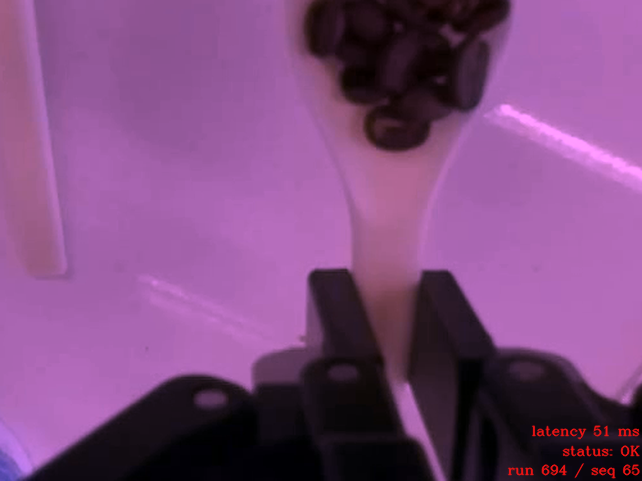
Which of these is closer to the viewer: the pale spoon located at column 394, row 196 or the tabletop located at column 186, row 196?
The pale spoon is nearer the lens.
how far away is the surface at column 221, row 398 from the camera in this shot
It's about 0.118 metres away.
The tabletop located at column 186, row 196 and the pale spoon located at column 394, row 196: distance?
roughly 0.066 metres
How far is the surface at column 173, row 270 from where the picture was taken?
I'd estimate 0.230 metres.
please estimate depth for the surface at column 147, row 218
It's about 0.224 metres away.
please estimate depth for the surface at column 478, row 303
About 0.238 metres.
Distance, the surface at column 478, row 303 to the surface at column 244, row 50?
Around 0.085 metres, point to point.
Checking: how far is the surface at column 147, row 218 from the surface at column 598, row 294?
Best guess: 0.111 metres.
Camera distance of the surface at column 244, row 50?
Its depth is about 0.209 metres.
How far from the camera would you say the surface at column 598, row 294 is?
That's 0.238 metres.
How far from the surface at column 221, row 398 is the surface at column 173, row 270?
approx 0.115 metres
